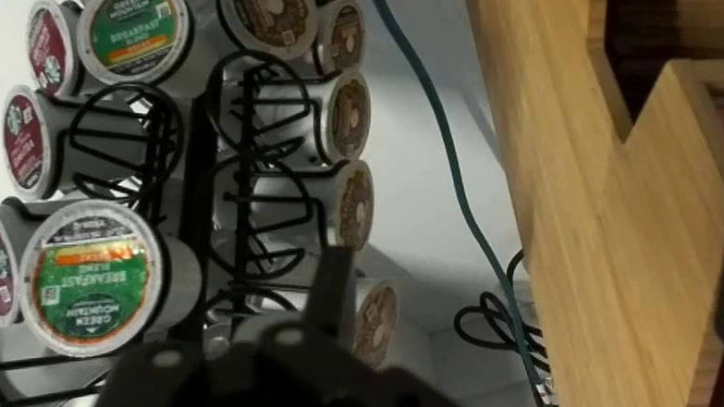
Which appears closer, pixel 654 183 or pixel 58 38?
pixel 654 183

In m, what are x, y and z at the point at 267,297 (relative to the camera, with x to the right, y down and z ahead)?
(-0.038, 0.038, 0.280)

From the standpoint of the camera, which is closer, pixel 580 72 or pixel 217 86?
pixel 580 72

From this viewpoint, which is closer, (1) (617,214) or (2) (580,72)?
(1) (617,214)

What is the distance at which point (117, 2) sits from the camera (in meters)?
0.296

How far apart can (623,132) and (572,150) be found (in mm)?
45

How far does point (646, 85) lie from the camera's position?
1.048ft

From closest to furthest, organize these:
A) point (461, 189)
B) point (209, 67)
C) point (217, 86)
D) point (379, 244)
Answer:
1. point (209, 67)
2. point (217, 86)
3. point (461, 189)
4. point (379, 244)

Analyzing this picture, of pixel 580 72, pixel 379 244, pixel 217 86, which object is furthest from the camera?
pixel 379 244

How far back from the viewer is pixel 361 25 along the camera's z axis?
15.37 inches

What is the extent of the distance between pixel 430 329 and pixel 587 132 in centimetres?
75.2

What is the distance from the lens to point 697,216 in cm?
18.0

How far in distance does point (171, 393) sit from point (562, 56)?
231mm

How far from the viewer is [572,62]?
0.885 feet

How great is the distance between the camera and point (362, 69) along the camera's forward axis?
1.801 ft

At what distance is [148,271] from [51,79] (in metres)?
0.157

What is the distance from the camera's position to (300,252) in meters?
0.271

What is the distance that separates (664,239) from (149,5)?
22.5 centimetres

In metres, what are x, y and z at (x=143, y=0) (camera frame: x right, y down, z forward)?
(-0.092, -0.086, 0.294)

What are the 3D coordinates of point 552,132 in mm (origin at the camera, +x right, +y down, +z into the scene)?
(87, -32, 304)

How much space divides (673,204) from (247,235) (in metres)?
0.183

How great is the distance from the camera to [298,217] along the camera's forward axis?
0.282m

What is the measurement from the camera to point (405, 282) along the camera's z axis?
861mm
